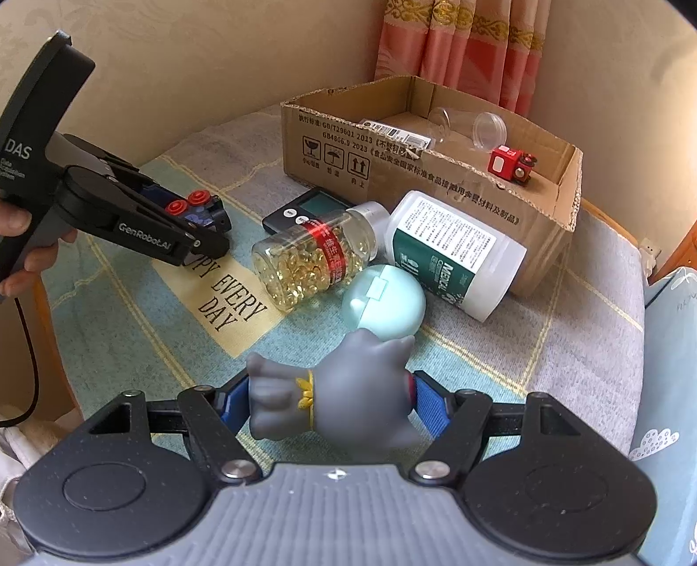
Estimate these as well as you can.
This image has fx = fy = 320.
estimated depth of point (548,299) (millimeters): 240
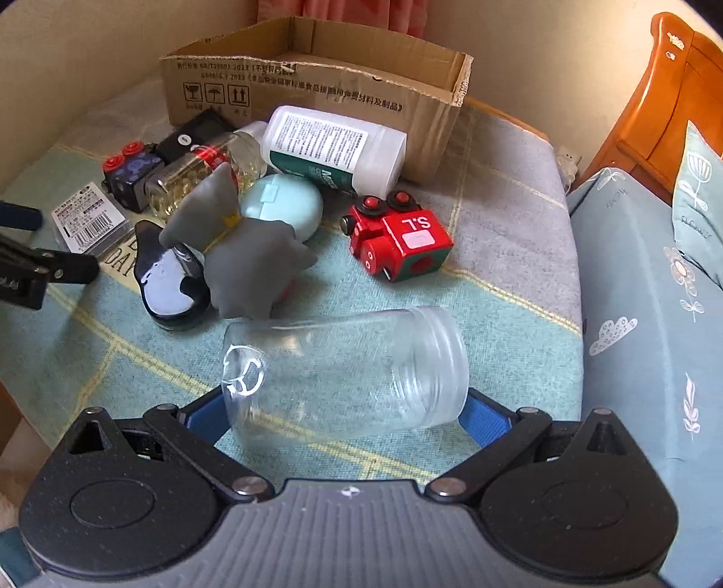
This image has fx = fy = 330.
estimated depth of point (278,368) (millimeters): 114
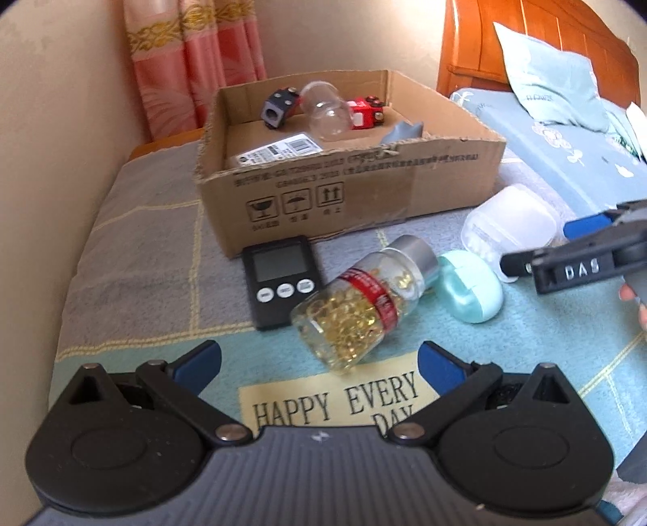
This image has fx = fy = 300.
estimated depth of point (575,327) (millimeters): 178
